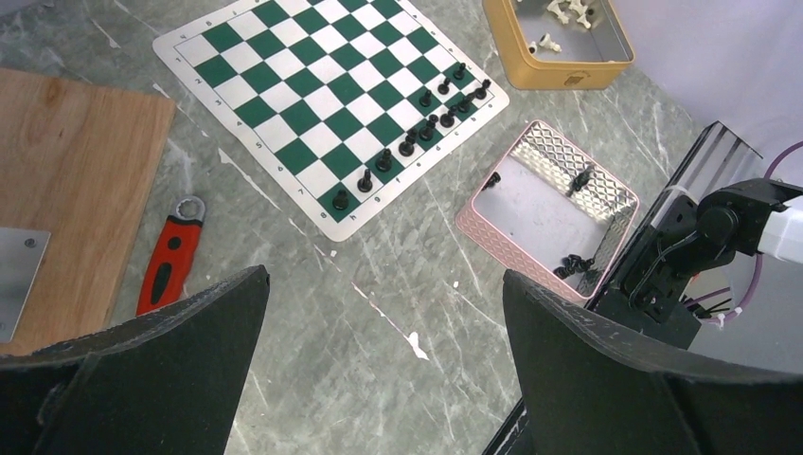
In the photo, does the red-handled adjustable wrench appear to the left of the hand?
yep
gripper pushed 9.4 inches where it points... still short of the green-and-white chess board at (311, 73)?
yep
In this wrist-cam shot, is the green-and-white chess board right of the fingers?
nope
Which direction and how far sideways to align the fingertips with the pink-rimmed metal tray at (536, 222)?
right 6.9 inches
